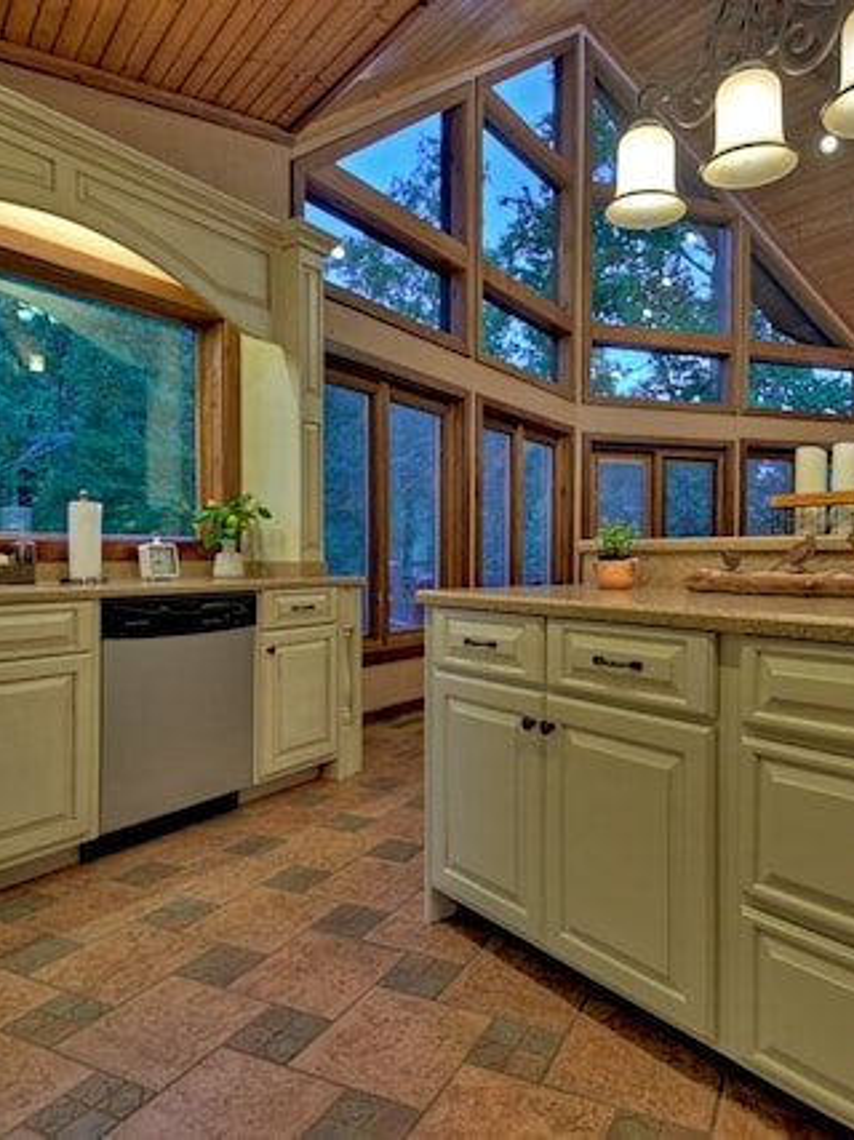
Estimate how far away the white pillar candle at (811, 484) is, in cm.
235.4
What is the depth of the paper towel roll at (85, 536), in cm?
283.2
